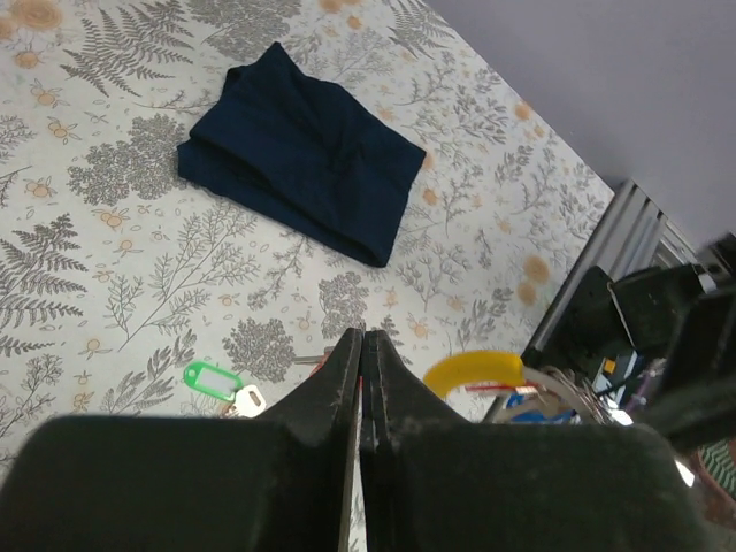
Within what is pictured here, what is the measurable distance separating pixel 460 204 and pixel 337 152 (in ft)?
0.567

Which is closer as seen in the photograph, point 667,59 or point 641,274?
point 641,274

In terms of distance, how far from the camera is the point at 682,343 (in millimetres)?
193

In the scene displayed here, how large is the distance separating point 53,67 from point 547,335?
576 mm

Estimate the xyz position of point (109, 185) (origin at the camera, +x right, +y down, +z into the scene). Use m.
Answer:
(-0.230, -0.085, 0.392)

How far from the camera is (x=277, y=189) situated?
0.426 metres

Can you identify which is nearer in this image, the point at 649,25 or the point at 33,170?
the point at 33,170

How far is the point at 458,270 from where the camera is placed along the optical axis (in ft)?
1.671

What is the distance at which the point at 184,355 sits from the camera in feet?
1.203

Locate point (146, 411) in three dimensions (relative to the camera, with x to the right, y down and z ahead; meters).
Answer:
(-0.173, 0.100, 0.343)

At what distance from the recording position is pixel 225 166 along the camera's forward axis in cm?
41.8

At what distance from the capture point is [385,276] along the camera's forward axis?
0.469m

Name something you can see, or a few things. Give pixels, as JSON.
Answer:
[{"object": "yellow tag", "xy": [472, 369]}]

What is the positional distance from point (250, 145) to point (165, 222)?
0.344ft

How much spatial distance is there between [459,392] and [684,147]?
0.508 metres

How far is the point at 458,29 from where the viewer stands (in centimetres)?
71.4

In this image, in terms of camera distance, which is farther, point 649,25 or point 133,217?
point 649,25

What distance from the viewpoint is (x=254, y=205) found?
42.9 centimetres
